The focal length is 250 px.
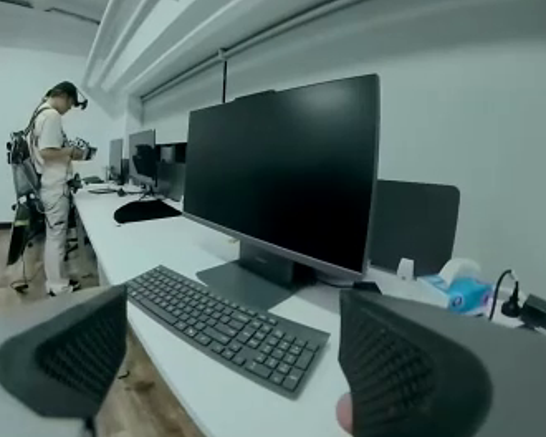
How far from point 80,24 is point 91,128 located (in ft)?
5.94

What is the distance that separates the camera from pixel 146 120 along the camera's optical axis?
2594mm

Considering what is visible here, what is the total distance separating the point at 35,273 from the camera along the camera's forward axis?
1659 mm

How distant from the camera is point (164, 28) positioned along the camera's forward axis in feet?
4.53

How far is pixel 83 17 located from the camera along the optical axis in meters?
2.34

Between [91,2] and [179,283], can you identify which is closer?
[179,283]

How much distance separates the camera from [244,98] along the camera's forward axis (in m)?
0.52

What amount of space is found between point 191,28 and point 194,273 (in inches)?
65.95

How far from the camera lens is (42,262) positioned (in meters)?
1.87

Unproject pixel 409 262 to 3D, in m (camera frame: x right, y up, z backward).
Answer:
(0.354, -0.121, -0.639)

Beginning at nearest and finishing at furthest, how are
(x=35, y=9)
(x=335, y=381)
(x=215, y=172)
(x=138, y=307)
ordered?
(x=335, y=381), (x=138, y=307), (x=215, y=172), (x=35, y=9)

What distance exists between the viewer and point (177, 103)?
6.513 feet

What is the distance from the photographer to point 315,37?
983 millimetres

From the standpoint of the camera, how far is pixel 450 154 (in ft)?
2.46

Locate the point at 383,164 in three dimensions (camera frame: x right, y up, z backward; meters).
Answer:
(0.422, 0.191, -0.920)

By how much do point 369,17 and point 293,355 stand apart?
1.15 metres

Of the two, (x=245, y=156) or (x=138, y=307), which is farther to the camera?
(x=245, y=156)

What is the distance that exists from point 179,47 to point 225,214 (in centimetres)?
159.8

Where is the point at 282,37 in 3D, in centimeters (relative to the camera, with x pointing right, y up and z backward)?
(7.8, 93.7, -110.3)

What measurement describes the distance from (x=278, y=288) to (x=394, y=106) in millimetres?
759

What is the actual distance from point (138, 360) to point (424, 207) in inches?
56.80

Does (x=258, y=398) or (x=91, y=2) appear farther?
(x=91, y=2)

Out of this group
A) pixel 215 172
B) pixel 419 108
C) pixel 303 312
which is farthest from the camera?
pixel 419 108
